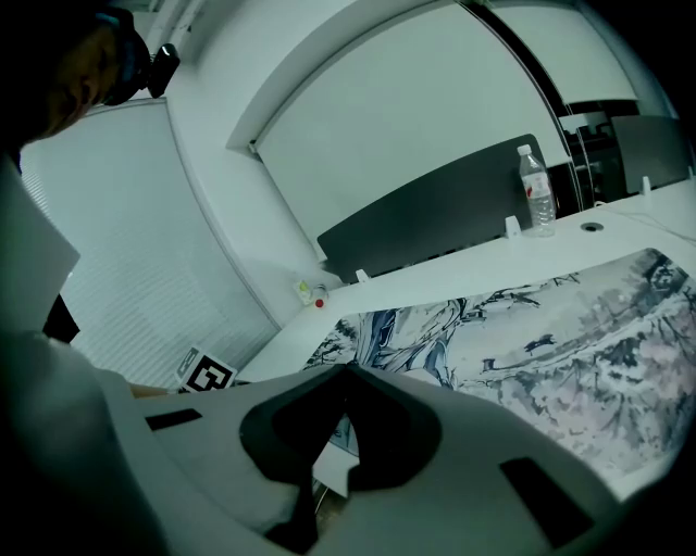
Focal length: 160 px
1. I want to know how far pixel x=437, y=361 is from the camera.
20.6 centimeters
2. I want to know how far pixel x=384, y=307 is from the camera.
41.4 centimeters
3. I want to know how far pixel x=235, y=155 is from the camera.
67.1 centimeters
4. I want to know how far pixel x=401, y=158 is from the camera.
51.3 centimeters
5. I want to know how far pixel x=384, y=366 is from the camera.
25.0 centimeters
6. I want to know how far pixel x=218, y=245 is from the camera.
58.9 centimeters
